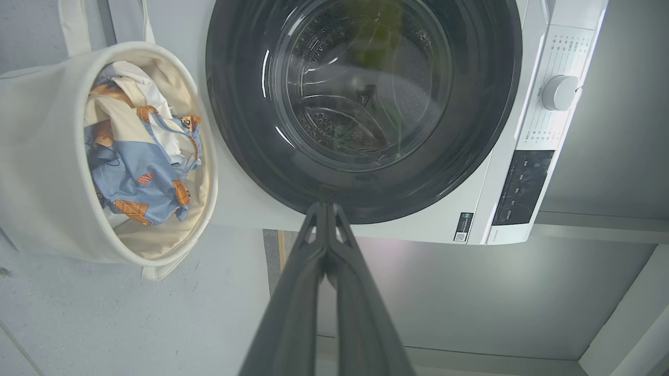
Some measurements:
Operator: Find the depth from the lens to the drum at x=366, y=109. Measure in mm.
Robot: 476
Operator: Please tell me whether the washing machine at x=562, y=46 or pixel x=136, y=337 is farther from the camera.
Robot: pixel x=136, y=337
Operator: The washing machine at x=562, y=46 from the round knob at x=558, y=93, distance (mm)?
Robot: 70
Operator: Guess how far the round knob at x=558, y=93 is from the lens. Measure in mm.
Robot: 396
